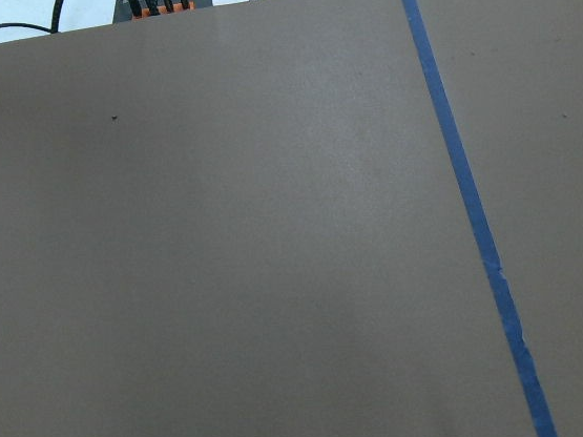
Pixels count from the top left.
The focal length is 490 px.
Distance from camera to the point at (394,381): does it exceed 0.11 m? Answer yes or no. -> Yes.
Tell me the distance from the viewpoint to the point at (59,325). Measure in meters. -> 0.282 m.
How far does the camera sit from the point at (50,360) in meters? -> 0.275 m.
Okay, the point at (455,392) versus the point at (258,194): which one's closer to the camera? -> The point at (455,392).
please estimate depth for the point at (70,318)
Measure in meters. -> 0.283 m.
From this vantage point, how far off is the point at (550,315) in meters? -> 0.276 m.
